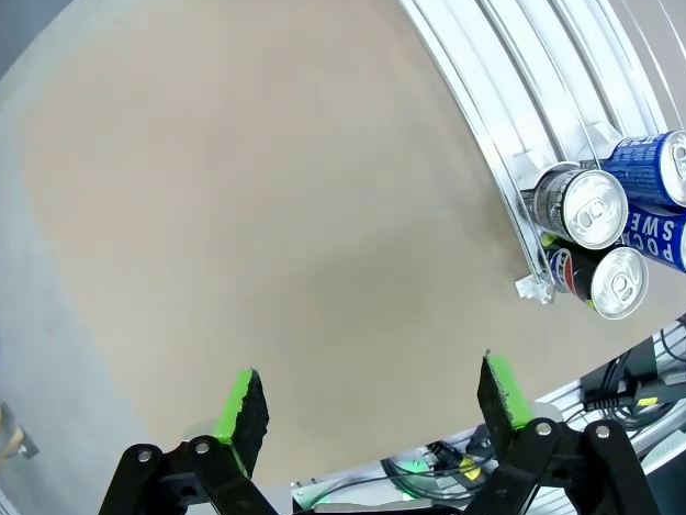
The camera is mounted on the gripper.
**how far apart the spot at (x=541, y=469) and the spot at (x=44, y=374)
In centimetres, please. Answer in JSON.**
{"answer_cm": 221}

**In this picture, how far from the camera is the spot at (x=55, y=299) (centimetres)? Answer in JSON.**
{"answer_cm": 145}

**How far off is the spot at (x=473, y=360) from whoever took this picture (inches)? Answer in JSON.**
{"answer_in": 15}

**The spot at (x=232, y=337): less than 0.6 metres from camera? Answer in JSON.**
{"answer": true}

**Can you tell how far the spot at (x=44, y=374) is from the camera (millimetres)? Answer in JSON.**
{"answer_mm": 1547}

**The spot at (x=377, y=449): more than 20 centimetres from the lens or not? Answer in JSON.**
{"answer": true}

